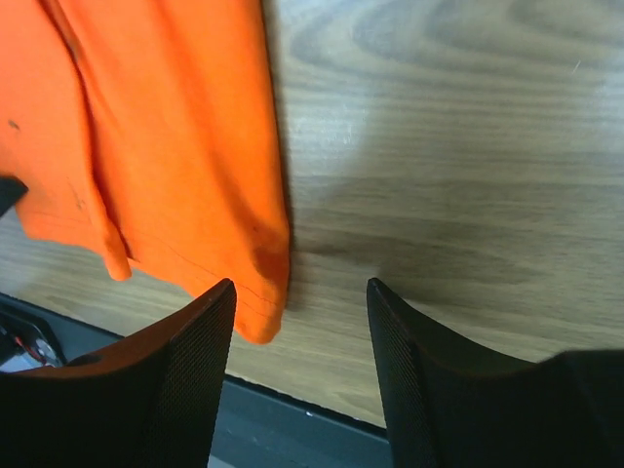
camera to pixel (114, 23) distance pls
~5.4 in.

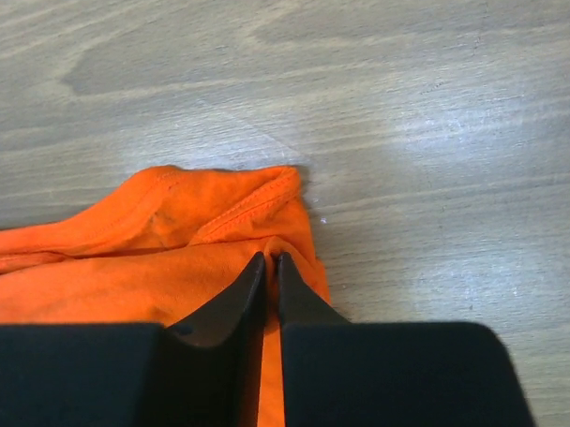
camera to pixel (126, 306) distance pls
~6.4 in.

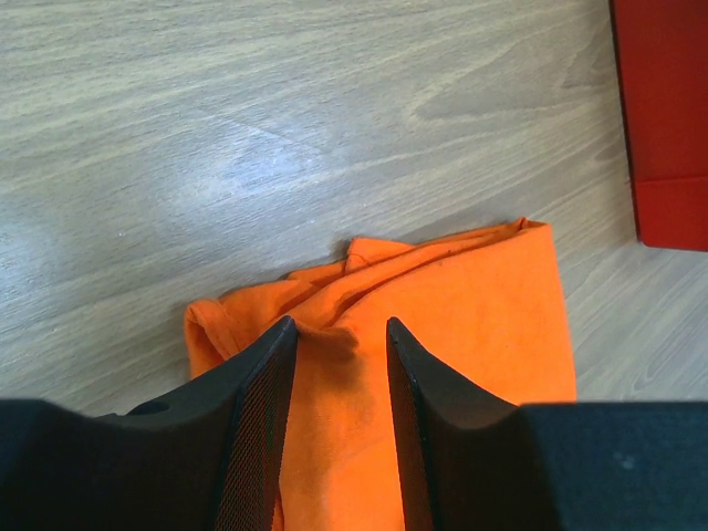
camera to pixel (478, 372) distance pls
~9.2 in.

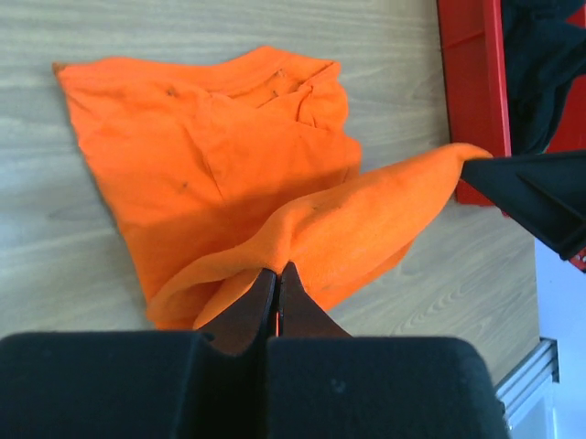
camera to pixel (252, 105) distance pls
~11.7 in.

